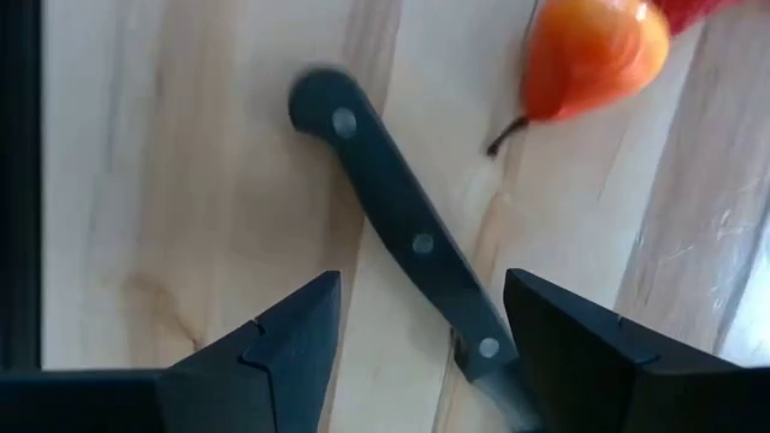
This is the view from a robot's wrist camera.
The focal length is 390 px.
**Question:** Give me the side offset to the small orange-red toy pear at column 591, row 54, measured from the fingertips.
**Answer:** 3.4 centimeters to the right

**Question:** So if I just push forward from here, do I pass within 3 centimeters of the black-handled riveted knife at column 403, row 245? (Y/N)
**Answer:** Y

